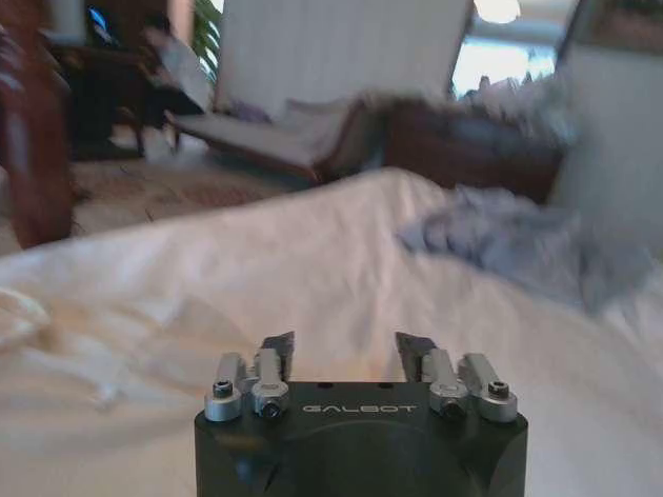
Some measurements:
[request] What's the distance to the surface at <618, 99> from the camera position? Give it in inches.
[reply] 103.0
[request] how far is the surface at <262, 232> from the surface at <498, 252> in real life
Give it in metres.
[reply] 0.456
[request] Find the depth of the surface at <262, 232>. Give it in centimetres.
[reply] 74.5
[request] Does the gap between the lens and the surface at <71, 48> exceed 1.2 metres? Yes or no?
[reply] yes
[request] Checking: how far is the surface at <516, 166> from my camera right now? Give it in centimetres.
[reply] 256.3
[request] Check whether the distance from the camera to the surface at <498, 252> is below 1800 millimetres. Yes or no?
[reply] yes
